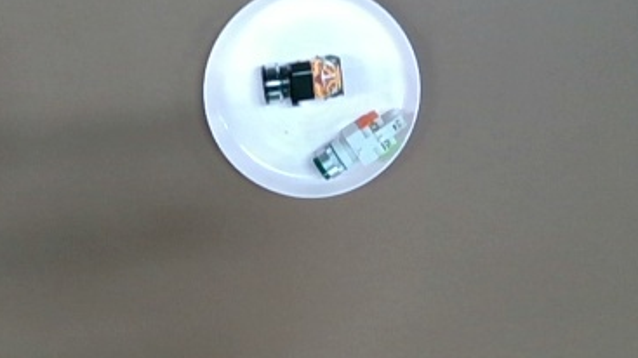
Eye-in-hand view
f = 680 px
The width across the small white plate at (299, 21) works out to 18.5 centimetres.
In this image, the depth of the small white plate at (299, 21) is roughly 57.8 centimetres.
